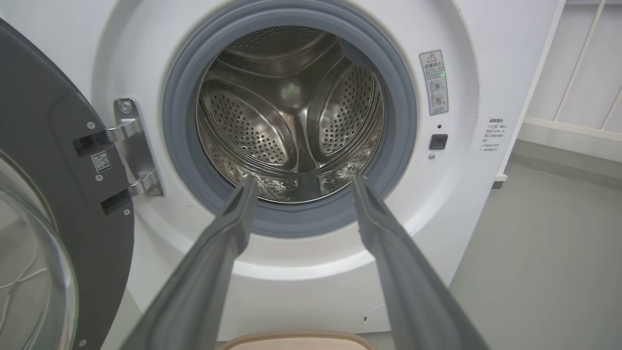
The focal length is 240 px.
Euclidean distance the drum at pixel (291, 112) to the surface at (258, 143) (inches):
5.7
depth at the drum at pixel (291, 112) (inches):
27.3
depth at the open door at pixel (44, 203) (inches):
8.6
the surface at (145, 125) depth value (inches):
12.2
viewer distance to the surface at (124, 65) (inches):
10.8
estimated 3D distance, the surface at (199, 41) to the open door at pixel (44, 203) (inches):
8.9
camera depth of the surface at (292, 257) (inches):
16.9
